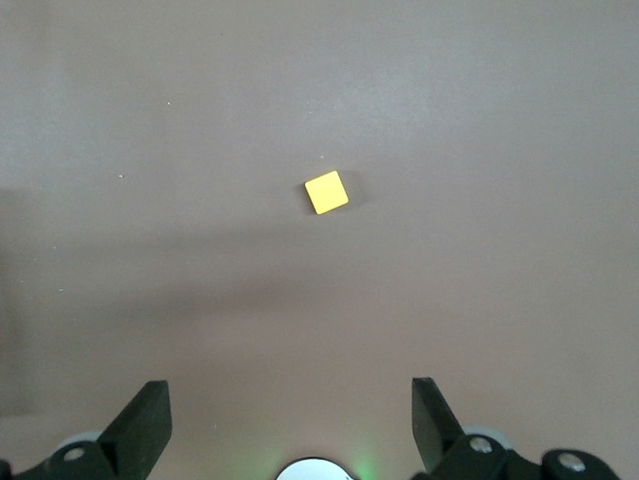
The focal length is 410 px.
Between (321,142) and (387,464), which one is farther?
(387,464)

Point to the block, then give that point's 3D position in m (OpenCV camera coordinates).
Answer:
[325, 192], at (0.009, -0.071, 0.610)

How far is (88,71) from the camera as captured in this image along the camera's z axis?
0.61m

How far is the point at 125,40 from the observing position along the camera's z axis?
600mm

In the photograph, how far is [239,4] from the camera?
0.59 metres

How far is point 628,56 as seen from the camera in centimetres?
60.0

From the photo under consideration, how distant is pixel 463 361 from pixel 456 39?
20.17 inches

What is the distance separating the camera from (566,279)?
67.0cm

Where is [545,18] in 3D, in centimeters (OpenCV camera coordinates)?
(32.9, -32.2, 59.0)

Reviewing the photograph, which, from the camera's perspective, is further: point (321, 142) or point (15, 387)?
point (15, 387)

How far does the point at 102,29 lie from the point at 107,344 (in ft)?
1.64

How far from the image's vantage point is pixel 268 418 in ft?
2.38

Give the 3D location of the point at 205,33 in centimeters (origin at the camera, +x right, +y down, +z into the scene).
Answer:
(-16.7, -30.3, 59.8)

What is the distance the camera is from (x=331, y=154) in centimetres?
63.2

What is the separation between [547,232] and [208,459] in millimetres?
701

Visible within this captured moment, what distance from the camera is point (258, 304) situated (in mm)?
682

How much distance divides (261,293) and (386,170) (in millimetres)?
282

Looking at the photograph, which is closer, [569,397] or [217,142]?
[217,142]
